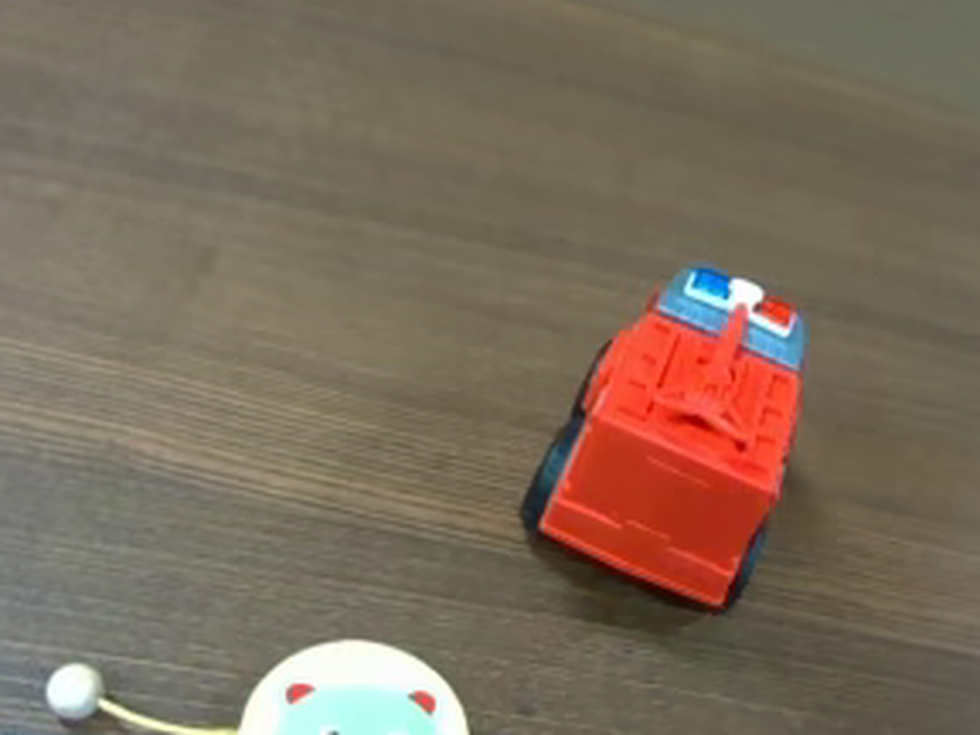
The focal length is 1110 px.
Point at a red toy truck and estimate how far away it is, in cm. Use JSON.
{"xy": [651, 495], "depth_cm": 26.3}
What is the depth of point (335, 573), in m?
0.285
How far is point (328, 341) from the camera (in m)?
0.347
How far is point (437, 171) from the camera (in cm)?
43.3
